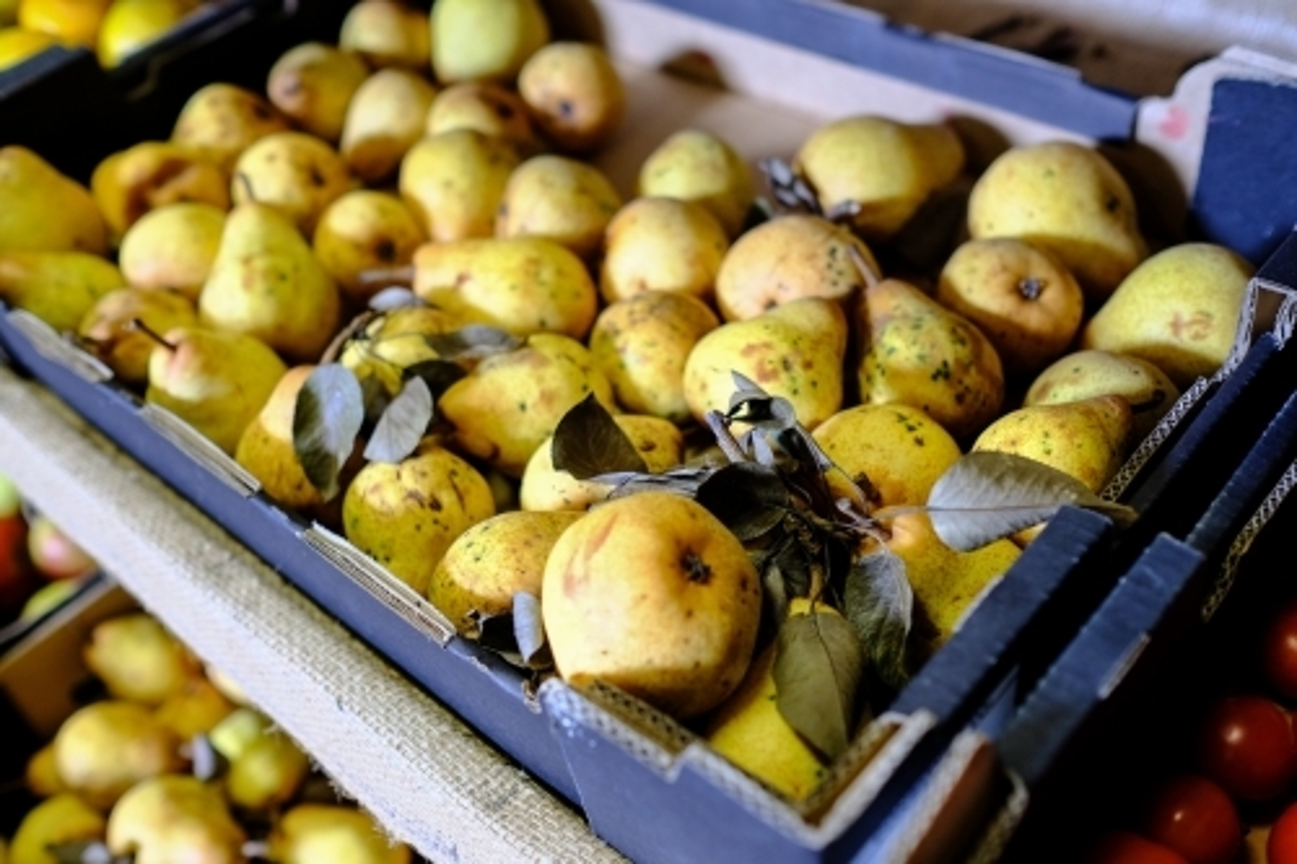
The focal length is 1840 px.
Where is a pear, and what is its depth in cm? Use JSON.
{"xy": [509, 284], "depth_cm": 77.5}
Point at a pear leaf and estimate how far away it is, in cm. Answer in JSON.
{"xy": [1005, 499], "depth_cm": 56.6}
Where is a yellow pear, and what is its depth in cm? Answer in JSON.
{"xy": [652, 603], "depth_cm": 54.9}
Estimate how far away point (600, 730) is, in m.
0.52
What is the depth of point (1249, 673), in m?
0.68
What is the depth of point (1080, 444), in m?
0.62
